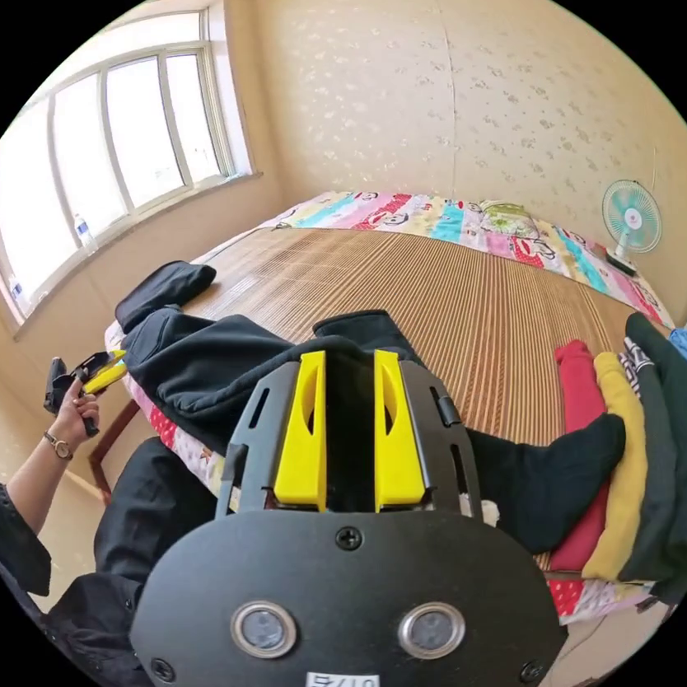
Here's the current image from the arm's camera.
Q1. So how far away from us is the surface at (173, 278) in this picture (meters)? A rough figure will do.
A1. 0.6

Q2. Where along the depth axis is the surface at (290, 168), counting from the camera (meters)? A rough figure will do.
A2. 1.6

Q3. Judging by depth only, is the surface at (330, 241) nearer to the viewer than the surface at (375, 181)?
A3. yes

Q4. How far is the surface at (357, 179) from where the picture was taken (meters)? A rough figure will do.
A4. 1.4

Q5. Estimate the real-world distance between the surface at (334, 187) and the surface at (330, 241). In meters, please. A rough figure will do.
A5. 1.1

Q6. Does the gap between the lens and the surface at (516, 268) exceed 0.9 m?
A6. no

